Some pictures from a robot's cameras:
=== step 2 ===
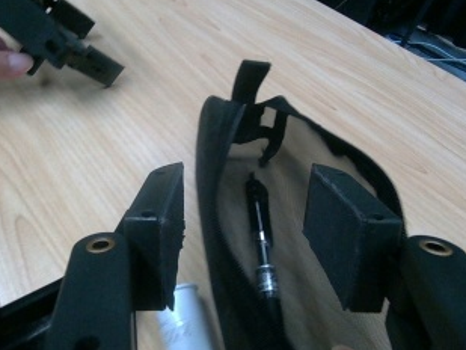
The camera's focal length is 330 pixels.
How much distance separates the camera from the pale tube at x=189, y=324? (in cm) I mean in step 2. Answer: Roughly 15.7 cm.
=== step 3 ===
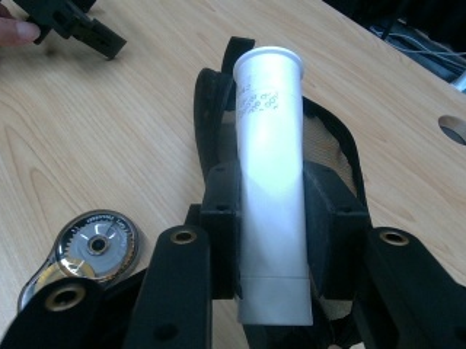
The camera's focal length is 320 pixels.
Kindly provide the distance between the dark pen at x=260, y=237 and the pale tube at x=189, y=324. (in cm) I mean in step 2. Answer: approx 7.3 cm
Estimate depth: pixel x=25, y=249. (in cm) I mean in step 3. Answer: The depth is 19.7 cm.
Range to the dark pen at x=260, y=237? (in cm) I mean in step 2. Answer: Maybe 21.0 cm.
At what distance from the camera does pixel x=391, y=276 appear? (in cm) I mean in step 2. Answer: Pixel x=391, y=276 sits about 7.4 cm away.
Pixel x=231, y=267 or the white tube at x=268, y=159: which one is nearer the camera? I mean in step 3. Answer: It looks like pixel x=231, y=267 is nearer.
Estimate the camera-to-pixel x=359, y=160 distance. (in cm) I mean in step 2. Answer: It's 17.5 cm away.
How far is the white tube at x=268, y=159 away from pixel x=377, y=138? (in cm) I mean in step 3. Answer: Just about 26.3 cm.
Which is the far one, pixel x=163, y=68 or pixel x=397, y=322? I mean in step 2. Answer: Pixel x=163, y=68 is further.
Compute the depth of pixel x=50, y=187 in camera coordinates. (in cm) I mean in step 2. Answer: Close to 22.0 cm.
